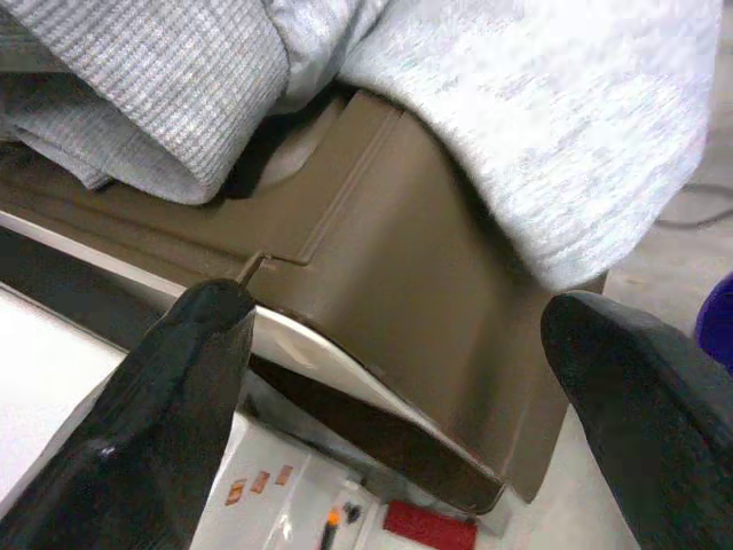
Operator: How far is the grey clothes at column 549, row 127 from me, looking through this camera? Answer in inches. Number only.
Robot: 4.8
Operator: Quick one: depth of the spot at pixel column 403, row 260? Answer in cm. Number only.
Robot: 12.3
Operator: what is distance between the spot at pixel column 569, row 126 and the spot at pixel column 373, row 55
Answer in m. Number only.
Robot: 0.056
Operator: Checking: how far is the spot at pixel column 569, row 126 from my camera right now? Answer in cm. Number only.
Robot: 12.2
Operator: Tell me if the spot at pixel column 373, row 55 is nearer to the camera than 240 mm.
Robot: Yes
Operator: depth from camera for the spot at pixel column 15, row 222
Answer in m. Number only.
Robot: 0.188
